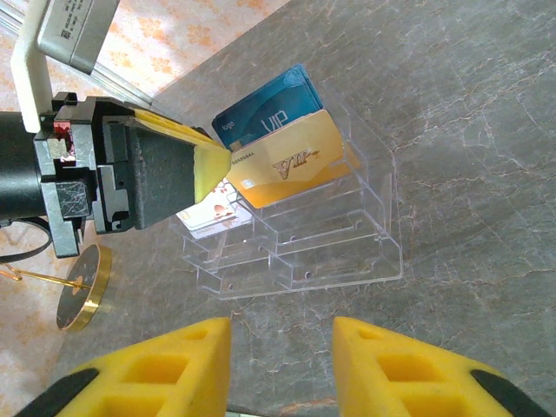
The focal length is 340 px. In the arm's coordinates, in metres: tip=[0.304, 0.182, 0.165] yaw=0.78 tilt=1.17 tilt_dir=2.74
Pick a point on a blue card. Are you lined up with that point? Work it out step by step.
Blue card: pixel (288, 97)
Spot straight below the gripper: (464, 376)
Offset right in the image: about -0.033 m
Offset up in the image: about 0.160 m
Image right, in the arm's axes = (cos(yaw), sin(yaw)) = (cos(0.78), sin(0.78)) = (0.711, 0.703)
Image up, in the arm's axes = (-sin(yaw), cos(yaw)) = (-0.703, 0.711)
Move = offset right * image right + offset up * image up = -0.033 * (0.711, 0.703) + 0.160 * (-0.703, 0.711) = (-0.136, 0.091) m
New position = tip + move = (0.304, 0.182) + (-0.136, 0.091) = (0.168, 0.273) m
Distance to move = sqrt((-0.136)^2 + 0.091^2) = 0.164 m
Lined up (within 0.02 m)? 0.164 >= 0.02, so no
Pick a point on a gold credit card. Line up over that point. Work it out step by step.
Gold credit card: pixel (300, 156)
Spot straight below the gripper: (464, 376)
Offset right in the image: about -0.044 m
Offset up in the image: about 0.132 m
Image right, in the arm's axes = (cos(yaw), sin(yaw)) = (cos(0.78), sin(0.78)) = (0.711, 0.703)
Image up, in the arm's axes = (-sin(yaw), cos(yaw)) = (-0.703, 0.711)
Move = offset right * image right + offset up * image up = -0.044 * (0.711, 0.703) + 0.132 * (-0.703, 0.711) = (-0.124, 0.063) m
New position = tip + move = (0.304, 0.182) + (-0.124, 0.063) = (0.180, 0.245) m
Distance to move = sqrt((-0.124)^2 + 0.063^2) = 0.139 m
Lined up before the move (within 0.02 m)? 0.139 >= 0.02, so no
